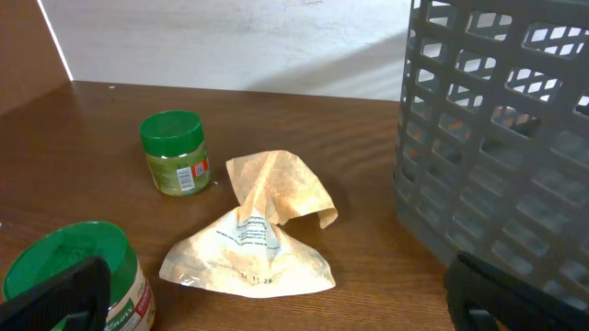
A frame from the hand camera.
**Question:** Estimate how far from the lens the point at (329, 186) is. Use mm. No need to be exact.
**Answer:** 380 mm

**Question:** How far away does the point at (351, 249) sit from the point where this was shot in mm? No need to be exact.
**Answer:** 301 mm

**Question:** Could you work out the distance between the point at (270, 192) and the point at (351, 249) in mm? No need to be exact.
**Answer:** 101 mm

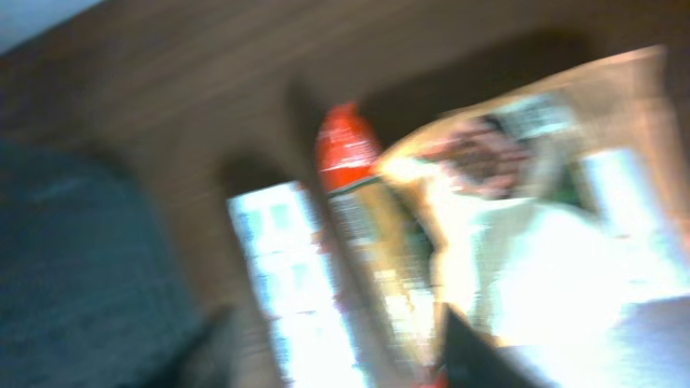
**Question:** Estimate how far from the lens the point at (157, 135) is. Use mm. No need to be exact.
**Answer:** 375 mm

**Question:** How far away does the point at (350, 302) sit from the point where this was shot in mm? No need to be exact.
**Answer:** 355 mm

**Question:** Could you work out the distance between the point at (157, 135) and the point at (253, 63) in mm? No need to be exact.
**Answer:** 130 mm

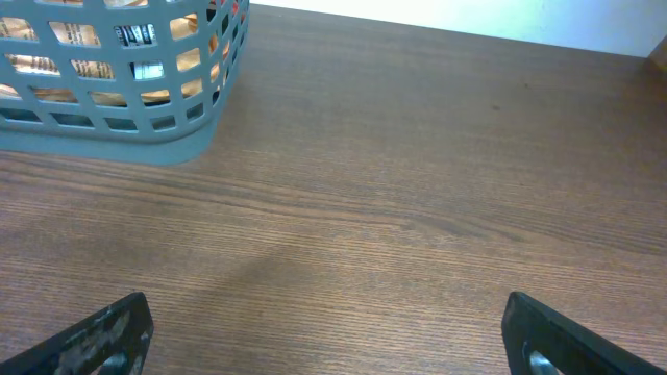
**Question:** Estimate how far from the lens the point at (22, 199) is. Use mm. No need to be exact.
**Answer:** 253 mm

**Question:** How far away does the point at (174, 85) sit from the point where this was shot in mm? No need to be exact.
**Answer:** 239 mm

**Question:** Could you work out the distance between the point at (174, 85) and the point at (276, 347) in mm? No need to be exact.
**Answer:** 189 mm

